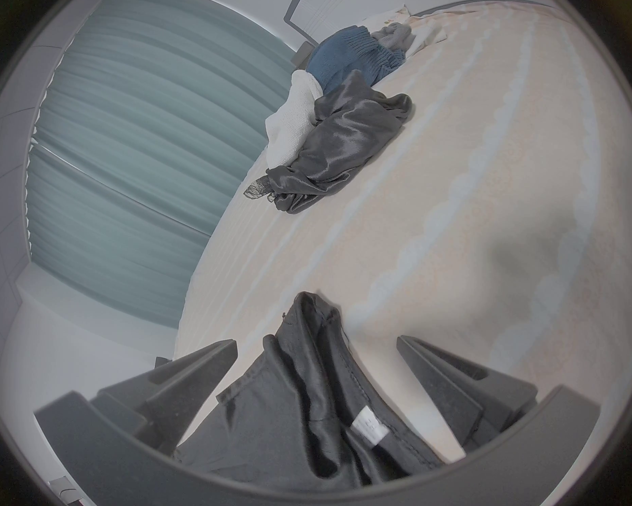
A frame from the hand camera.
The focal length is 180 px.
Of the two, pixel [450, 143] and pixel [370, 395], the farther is pixel [450, 143].
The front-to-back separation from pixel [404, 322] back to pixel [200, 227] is 1.328 m.
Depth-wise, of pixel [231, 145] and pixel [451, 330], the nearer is pixel [451, 330].
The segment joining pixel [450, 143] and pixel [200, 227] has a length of 1.758 m.
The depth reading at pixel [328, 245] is 0.170 m.
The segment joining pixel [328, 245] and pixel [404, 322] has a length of 0.099 m.
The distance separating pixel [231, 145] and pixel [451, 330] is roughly 1.576 m.
